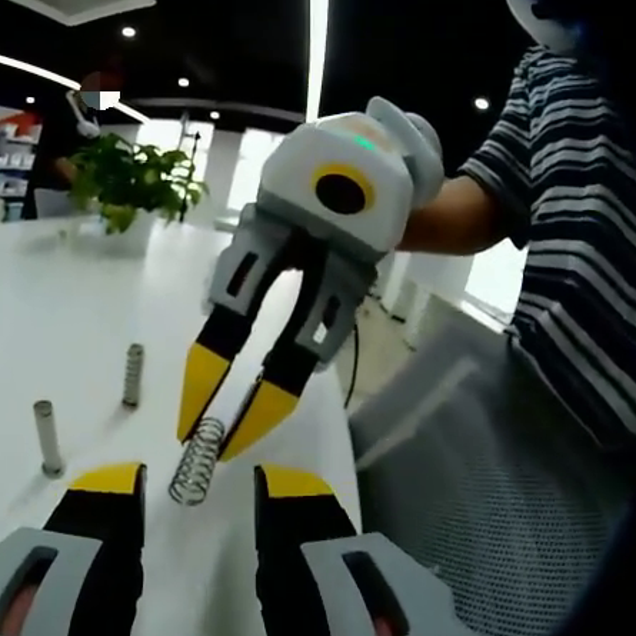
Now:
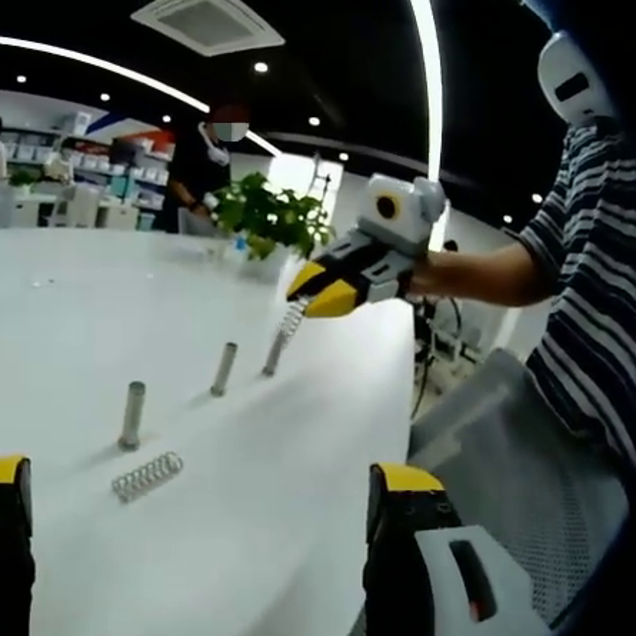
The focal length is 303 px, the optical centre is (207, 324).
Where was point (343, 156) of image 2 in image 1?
[214, 115]
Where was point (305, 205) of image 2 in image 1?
[168, 161]
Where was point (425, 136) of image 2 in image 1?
[303, 86]
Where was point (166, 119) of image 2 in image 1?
[30, 100]
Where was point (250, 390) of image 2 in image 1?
[108, 445]
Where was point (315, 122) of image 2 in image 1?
[184, 83]
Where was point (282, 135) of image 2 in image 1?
[150, 100]
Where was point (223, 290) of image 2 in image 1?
[76, 279]
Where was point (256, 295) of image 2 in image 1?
[121, 273]
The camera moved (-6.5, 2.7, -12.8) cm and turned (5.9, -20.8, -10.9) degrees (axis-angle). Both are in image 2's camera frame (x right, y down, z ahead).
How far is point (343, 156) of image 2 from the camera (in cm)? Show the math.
Match in image 1: (214, 115)
Lens distortion: too large to triangulate
Depth ≈ 422.2 cm
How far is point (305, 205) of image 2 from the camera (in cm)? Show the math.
Match in image 1: (168, 161)
Lens distortion: too large to triangulate
Depth ≈ 83.0 cm
